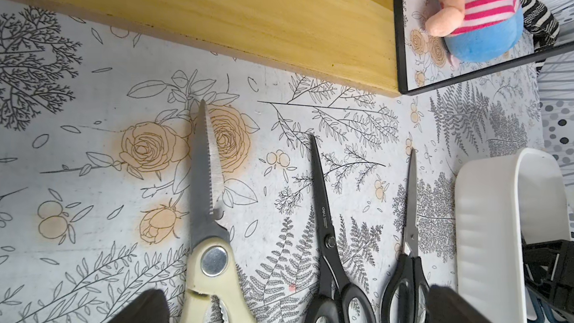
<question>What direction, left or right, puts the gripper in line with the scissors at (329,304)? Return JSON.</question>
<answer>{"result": "right"}</answer>
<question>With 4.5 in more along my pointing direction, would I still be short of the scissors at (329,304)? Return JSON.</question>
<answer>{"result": false}</answer>
